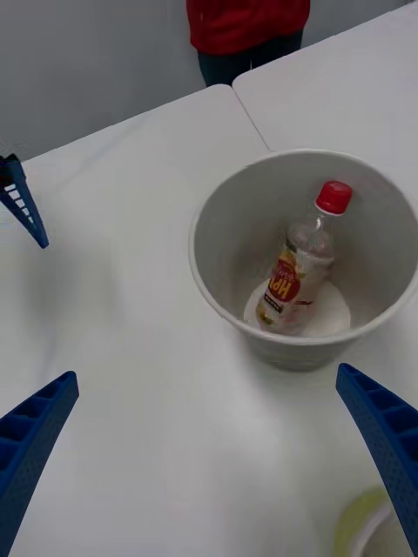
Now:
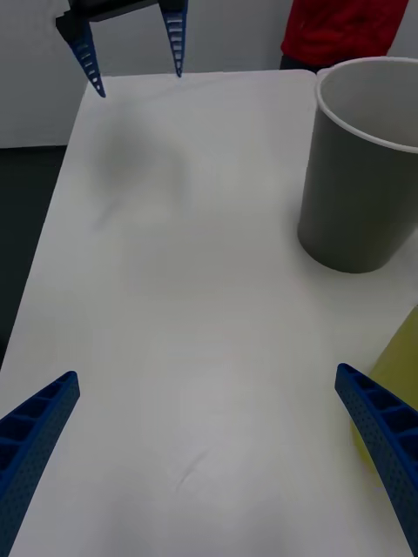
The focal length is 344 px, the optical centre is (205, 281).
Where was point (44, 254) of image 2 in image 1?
out of view
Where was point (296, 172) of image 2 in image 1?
hidden
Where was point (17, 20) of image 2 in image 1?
out of view
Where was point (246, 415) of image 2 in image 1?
out of view
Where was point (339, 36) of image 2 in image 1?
[245, 15]
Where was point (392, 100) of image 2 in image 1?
[290, 190]
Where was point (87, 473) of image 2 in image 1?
out of view
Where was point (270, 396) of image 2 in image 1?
out of view
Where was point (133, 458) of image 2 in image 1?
out of view
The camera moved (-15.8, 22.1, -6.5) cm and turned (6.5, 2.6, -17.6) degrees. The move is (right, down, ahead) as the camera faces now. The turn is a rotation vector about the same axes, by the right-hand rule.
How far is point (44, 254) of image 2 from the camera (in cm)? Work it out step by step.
Same point in image 1: out of view, so can't triangulate
Depth by eye ~ 53.5 cm
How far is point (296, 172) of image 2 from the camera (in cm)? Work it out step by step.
Same point in image 1: hidden, so can't triangulate
Depth by eye ~ 65.6 cm
